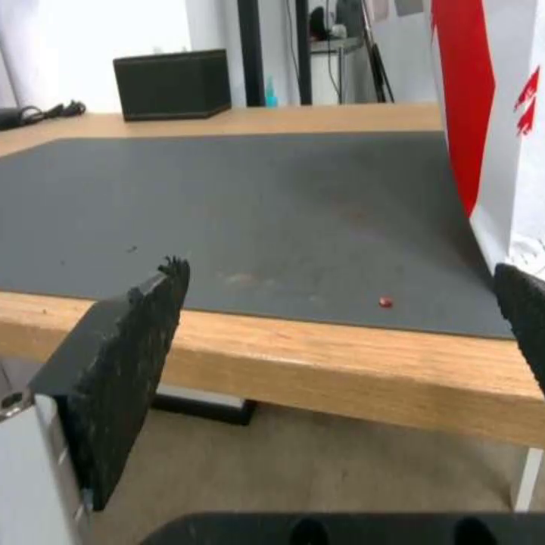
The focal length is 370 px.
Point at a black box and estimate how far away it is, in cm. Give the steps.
Position in the image: (177, 85)
Edges: (119, 91), (229, 82)
Span in pixels = sqrt((229 - 119)**2 + (91 - 82)**2) = 110 px
True span ~ 23.0 cm
Depth = focal length * true span / span in pixels = 370 * 23.0 / 110 = 77.4 cm
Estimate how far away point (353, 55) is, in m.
2.287
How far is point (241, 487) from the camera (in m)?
1.078
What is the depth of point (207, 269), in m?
0.287
